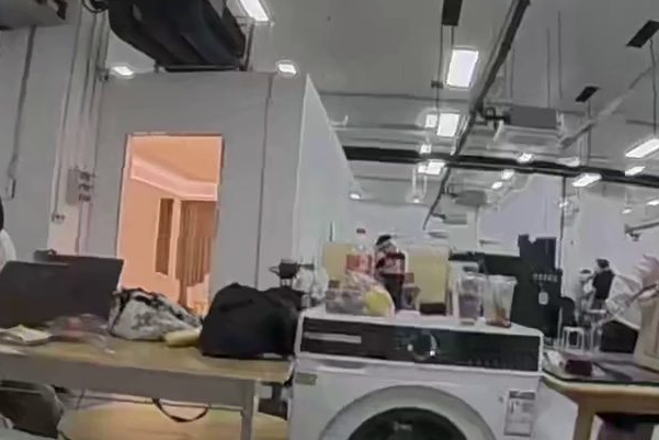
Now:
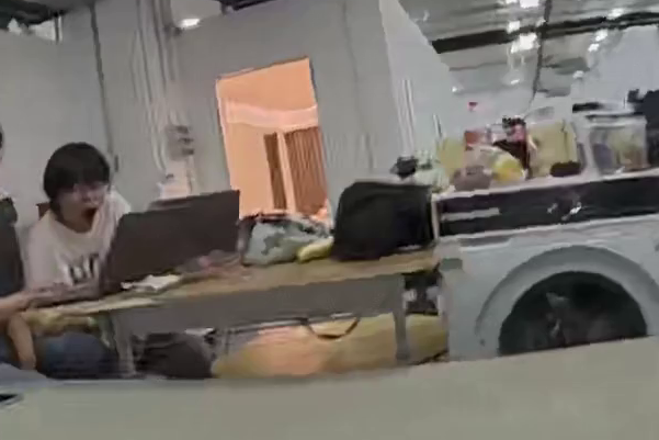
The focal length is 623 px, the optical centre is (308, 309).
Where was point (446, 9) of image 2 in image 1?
[365, 118]
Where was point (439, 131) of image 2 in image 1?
[329, 234]
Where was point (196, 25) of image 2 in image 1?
[126, 76]
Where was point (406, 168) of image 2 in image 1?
[288, 269]
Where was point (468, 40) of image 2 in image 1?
[379, 153]
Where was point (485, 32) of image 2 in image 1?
[397, 149]
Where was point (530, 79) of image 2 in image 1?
[429, 202]
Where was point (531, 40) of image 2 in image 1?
[439, 166]
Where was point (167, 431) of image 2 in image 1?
out of view
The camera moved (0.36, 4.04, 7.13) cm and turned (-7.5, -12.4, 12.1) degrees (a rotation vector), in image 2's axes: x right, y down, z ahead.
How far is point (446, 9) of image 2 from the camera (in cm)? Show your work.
Match in image 1: (365, 118)
Lens distortion: too large to triangulate
Depth by eye ≈ 774.7 cm
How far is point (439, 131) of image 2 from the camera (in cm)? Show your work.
Match in image 1: (329, 234)
Lens distortion: too large to triangulate
Depth by eye ≈ 773.3 cm
